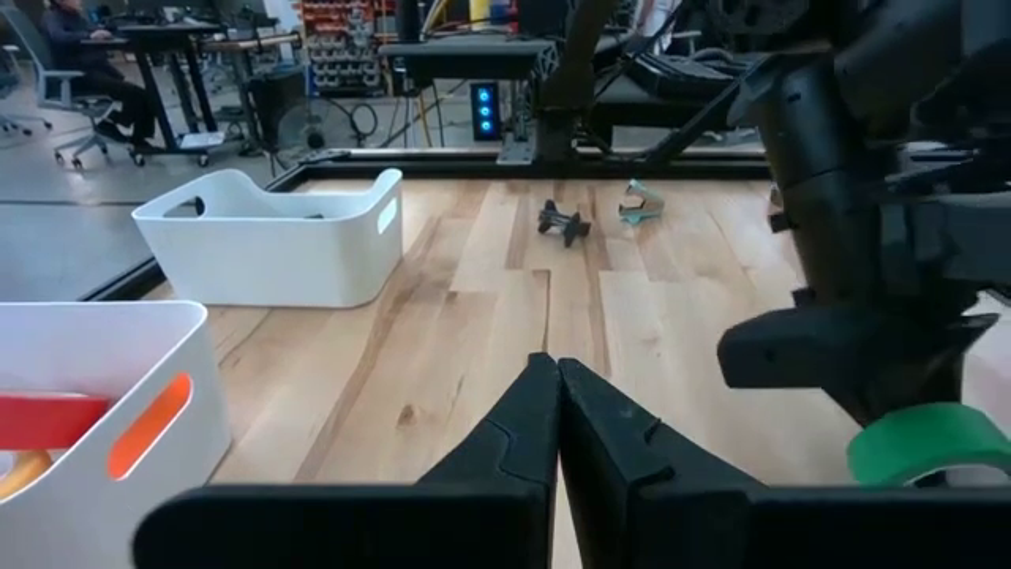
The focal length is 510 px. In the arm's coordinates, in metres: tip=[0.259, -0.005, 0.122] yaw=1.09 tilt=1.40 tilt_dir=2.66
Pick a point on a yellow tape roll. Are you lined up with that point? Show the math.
Yellow tape roll: pixel (33, 459)
Spot straight below the gripper: below the picture
Gap right in the picture ≈ -0.254 m
Gap up in the picture ≈ 0.093 m
Picture right, in the arm's axes = (cos(yaw), sin(yaw)) = (cos(1.09), sin(1.09)) = (0.462, 0.887)
Picture up, in the arm's axes = (-sin(yaw), cos(yaw)) = (-0.887, 0.462)
Move = gap right × picture right + gap up × picture up = -0.254 × (0.462, 0.887) + 0.093 × (-0.887, 0.462) = (-0.200, -0.182) m
Target = tip + move = (0.259, -0.005) + (-0.200, -0.182) = (0.059, -0.187) m
Distance to move = √((-0.200)² + (-0.182)²) = 0.270 m
Lined up (within 0.02 m)? 0.270 ≥ 0.02, so no
